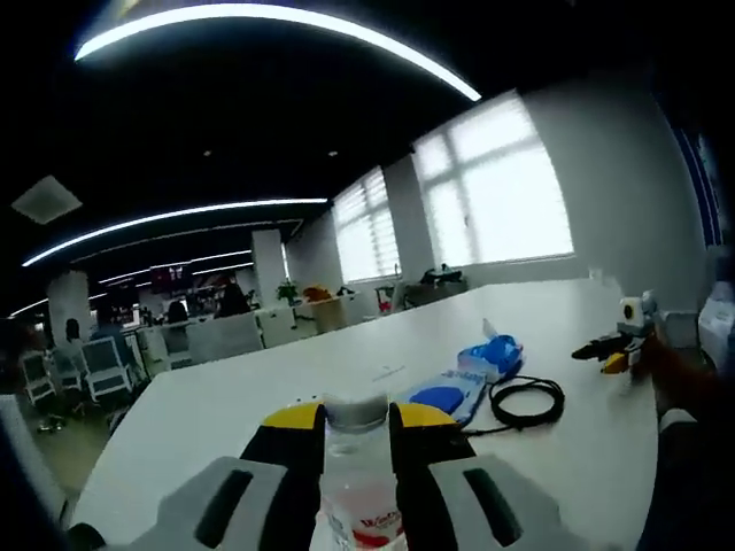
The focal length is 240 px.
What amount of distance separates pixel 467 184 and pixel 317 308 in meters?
2.68

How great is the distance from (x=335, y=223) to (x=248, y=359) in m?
4.64

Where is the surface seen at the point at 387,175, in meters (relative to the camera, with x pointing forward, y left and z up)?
(3.560, -0.399, 1.839)

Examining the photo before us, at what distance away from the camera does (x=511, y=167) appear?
1939 millimetres

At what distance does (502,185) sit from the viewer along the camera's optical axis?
2.09 meters

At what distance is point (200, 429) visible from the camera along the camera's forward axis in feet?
1.13

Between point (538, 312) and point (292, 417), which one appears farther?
point (538, 312)

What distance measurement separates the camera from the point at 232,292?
2812 millimetres

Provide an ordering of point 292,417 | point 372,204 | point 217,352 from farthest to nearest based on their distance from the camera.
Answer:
point 372,204, point 217,352, point 292,417

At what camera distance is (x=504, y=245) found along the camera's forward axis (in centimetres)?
222.3

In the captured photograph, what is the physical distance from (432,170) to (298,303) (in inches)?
109.33

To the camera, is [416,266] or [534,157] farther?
[416,266]

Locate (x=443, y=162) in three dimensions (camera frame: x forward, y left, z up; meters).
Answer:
(2.684, -1.042, 1.641)

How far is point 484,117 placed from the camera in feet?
6.59

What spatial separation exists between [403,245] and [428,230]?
53.9cm

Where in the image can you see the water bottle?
(357, 482)

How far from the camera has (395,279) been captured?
12.305 ft

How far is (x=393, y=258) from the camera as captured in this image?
3.78 meters
